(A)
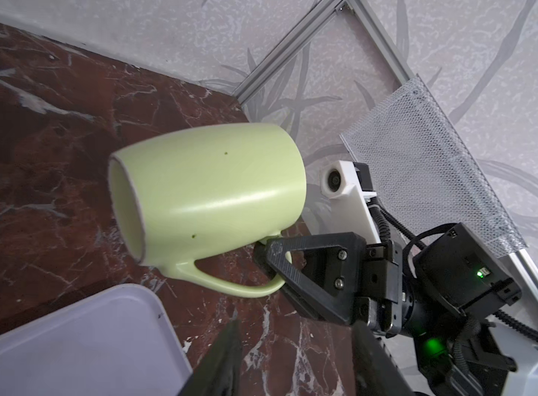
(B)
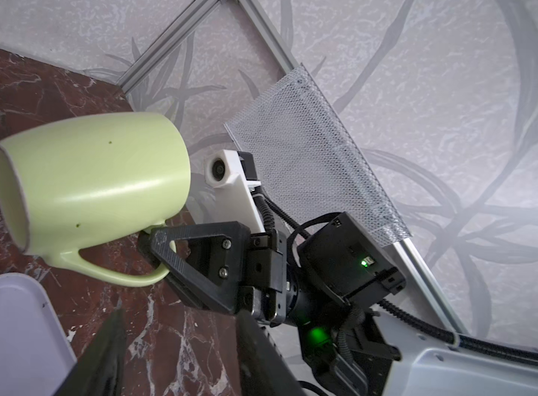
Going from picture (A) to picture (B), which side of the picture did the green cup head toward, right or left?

left

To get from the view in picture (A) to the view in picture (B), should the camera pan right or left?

right

